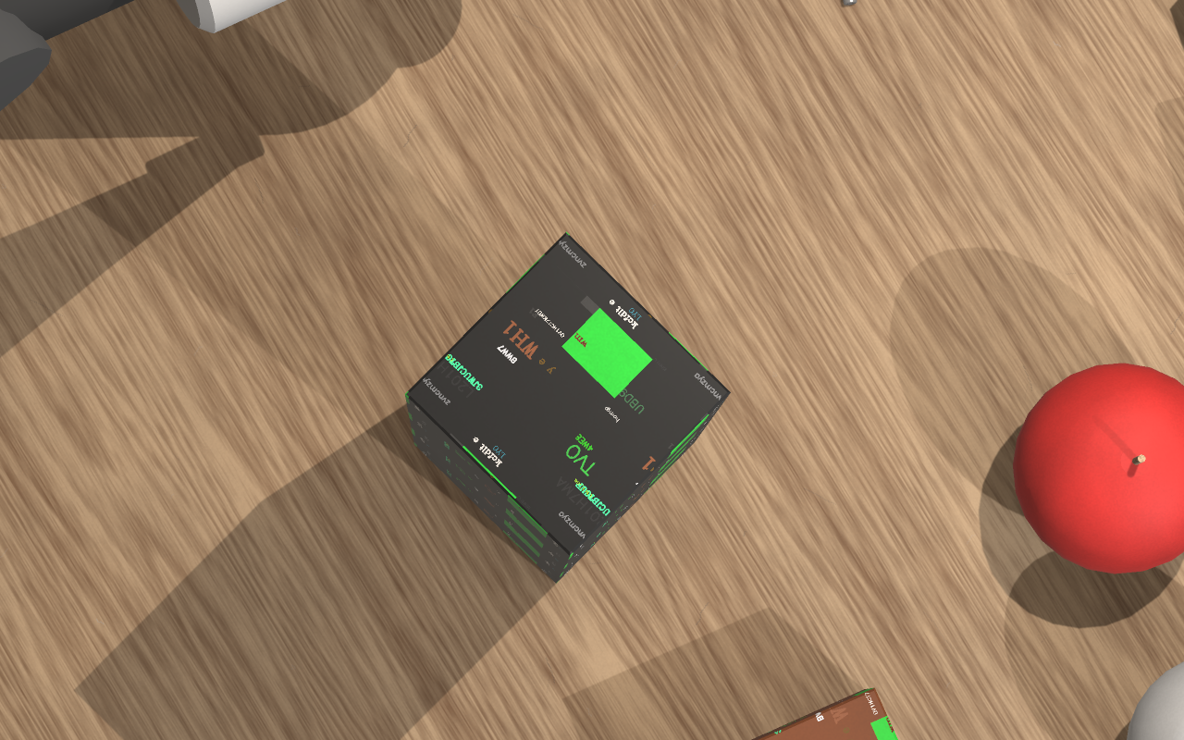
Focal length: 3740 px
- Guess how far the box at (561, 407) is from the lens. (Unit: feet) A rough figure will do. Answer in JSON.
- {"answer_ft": 4}
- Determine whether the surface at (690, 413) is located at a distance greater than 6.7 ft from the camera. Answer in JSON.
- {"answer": false}
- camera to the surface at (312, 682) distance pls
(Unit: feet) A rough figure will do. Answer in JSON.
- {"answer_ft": 4}
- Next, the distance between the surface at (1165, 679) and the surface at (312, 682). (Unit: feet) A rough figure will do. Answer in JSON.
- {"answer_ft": 1}
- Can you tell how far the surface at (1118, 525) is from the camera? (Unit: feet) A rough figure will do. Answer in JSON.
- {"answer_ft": 4}
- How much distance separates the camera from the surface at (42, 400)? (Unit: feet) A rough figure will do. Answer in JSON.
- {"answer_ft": 4}
